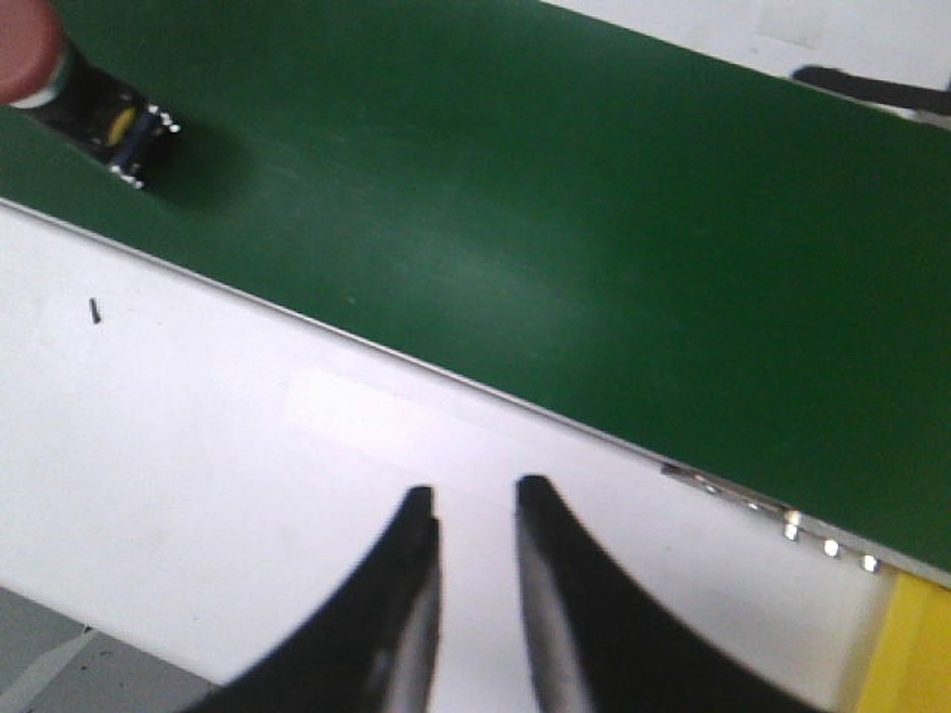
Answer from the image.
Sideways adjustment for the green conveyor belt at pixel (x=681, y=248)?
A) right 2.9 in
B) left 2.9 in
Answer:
A)
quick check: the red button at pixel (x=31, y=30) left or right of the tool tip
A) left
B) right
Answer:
A)
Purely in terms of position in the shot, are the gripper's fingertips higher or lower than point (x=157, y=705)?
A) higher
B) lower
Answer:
A)
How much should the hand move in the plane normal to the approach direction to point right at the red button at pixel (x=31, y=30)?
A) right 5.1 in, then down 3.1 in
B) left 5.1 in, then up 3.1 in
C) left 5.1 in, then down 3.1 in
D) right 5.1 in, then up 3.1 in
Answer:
B)
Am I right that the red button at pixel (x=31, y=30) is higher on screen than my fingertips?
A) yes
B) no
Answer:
A)
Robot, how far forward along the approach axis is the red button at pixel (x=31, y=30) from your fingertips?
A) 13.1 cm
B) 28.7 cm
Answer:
A)
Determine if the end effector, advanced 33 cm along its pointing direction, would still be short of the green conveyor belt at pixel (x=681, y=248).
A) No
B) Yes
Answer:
A)
